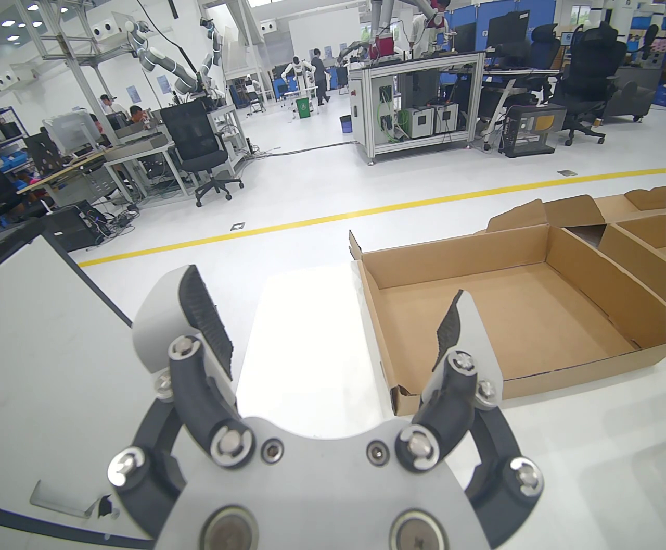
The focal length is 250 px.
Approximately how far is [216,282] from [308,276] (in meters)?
1.399

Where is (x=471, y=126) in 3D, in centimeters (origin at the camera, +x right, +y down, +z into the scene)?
(167.9, -174.4, 274.6)

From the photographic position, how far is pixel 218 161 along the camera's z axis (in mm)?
2761

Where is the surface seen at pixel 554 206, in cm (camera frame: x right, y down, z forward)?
(44.7, -14.0, 45.8)

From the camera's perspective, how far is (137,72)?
3.606 meters

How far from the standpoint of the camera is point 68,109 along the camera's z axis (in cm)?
341.0

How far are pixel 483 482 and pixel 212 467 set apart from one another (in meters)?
0.071

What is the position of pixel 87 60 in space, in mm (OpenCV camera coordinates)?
(-3224, -2970, 2964)

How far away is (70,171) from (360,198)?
3.191m

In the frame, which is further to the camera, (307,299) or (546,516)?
(307,299)

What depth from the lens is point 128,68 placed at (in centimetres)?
358.2

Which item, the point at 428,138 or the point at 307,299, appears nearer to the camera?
the point at 307,299

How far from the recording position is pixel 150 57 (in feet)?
8.391

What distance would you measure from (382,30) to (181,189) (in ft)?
10.223

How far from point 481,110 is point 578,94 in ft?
3.081

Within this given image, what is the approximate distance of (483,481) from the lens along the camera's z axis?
0.064 m

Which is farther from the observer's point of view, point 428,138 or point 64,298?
point 428,138

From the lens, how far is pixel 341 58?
12.610 feet

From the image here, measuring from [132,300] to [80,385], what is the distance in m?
1.596

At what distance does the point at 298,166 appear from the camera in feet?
10.786

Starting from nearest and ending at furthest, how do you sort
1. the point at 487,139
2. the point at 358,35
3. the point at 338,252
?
1. the point at 338,252
2. the point at 487,139
3. the point at 358,35

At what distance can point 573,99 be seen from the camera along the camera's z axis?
2292 mm

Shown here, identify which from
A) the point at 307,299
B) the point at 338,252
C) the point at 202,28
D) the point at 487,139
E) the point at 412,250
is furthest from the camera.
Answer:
the point at 202,28
